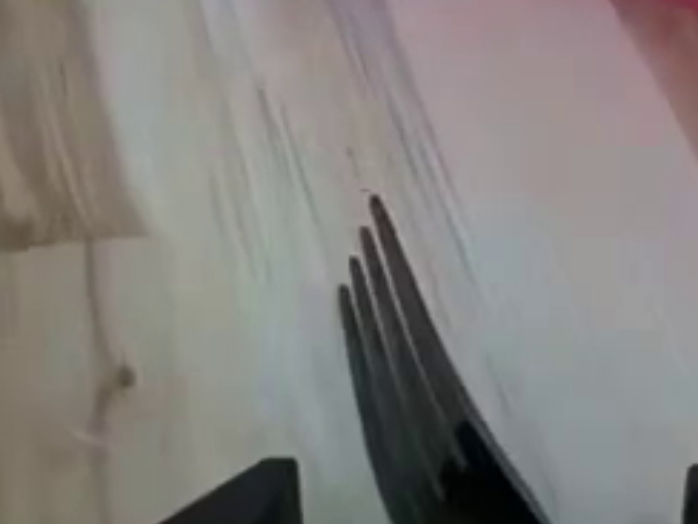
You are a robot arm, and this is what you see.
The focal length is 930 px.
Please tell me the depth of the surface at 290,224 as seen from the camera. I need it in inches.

5.4 in

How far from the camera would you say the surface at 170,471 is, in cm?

11.2 cm

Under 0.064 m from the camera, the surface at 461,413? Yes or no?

no

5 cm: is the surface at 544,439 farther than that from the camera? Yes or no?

yes

